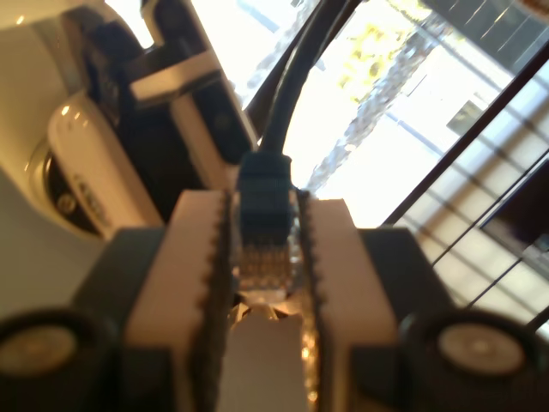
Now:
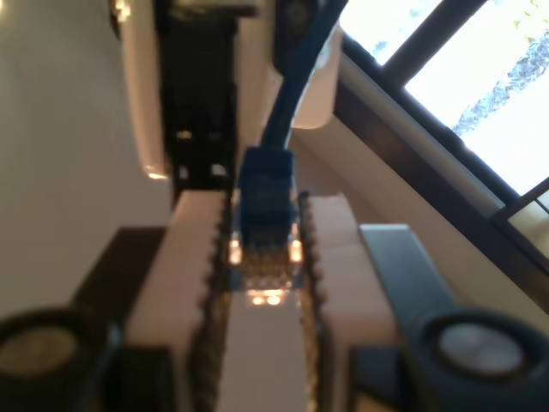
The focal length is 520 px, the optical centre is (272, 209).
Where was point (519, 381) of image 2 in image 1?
on the gripper
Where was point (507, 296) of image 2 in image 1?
hidden
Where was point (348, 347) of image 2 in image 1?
on the gripper
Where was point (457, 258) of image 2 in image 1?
hidden
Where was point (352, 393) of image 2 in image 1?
on the gripper
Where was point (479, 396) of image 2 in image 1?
on the gripper
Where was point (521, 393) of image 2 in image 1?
on the gripper
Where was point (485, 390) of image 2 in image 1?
on the gripper
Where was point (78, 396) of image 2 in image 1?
on the gripper
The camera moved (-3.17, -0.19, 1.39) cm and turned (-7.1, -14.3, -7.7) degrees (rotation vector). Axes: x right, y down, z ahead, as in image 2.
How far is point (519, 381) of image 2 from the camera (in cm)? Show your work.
Same point in image 1: it moves with the camera, so can't triangulate
Depth ≈ 6.6 cm
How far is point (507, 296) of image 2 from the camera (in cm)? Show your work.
Same point in image 1: hidden, so can't triangulate
Depth ≈ 247.0 cm
